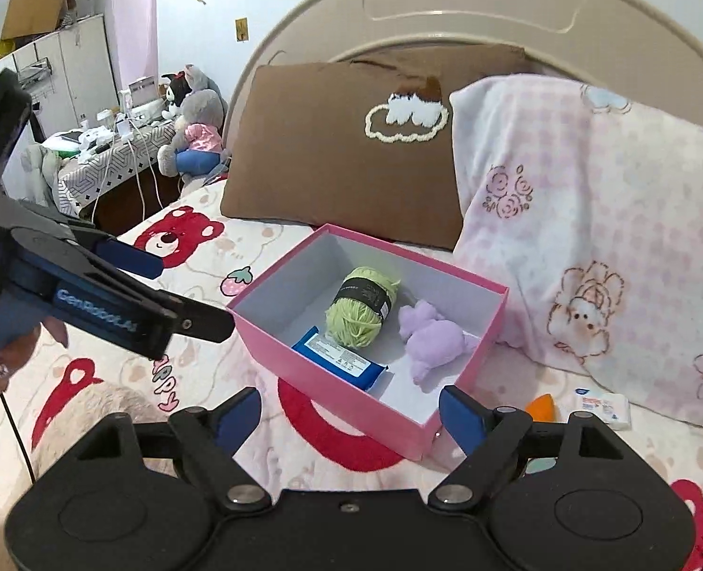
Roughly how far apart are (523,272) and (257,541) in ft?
1.384

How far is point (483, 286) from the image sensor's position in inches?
15.48

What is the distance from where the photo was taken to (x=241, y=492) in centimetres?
6.0

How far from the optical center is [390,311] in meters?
0.494

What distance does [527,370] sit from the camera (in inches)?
15.88

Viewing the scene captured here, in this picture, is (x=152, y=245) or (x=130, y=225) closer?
(x=152, y=245)

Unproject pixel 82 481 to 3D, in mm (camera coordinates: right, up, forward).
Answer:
(-61, -42, 52)

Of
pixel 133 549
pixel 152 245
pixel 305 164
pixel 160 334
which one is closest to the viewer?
pixel 133 549

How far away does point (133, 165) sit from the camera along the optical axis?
41.61 inches

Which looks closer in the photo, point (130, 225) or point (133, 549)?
point (133, 549)

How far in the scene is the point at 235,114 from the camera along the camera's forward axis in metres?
0.988

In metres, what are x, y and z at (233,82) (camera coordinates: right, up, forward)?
(-0.399, 0.704, 1.015)

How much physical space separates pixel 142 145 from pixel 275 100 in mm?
724

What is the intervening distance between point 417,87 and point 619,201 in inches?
13.39

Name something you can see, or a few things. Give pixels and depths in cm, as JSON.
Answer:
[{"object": "blue wipes packet", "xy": [339, 358], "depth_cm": 43.8}, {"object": "purple plush toy", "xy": [433, 338], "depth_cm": 42.1}, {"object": "small white packet", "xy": [604, 405], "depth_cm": 32.4}, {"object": "pink-checked pillow", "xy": [601, 249], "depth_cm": 34.4}, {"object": "green yarn ball", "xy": [362, 307], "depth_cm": 43.3}, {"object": "brown pillow", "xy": [351, 145], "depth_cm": 57.6}]

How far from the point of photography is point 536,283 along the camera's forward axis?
387 mm

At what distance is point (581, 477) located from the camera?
58 millimetres

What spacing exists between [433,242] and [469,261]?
0.121 m
